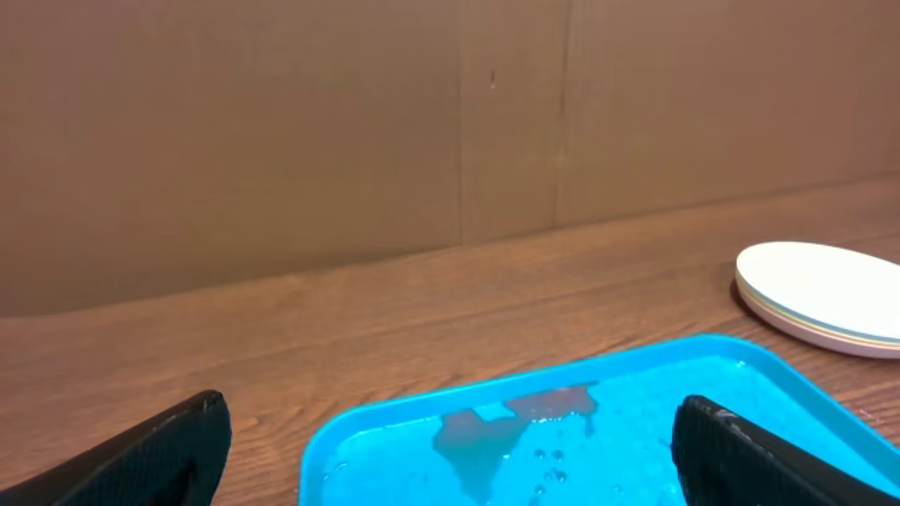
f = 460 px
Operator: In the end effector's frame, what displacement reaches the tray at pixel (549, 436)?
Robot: 7.8 cm right, 21.4 cm down and 18.8 cm forward.
